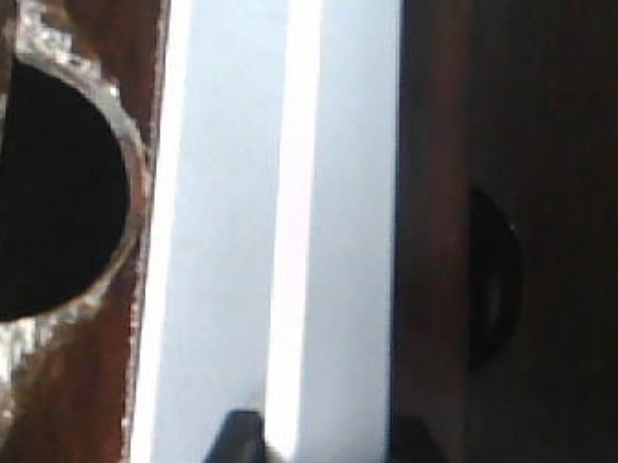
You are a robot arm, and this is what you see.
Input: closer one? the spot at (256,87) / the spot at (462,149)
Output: spot at (256,87)
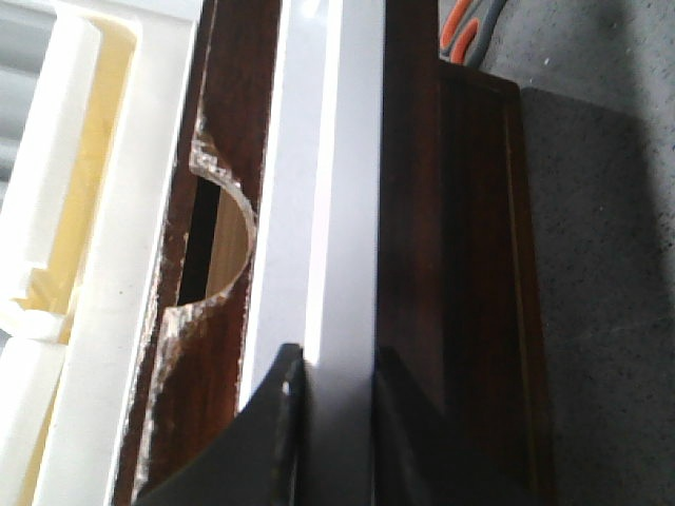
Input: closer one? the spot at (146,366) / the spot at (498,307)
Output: spot at (146,366)
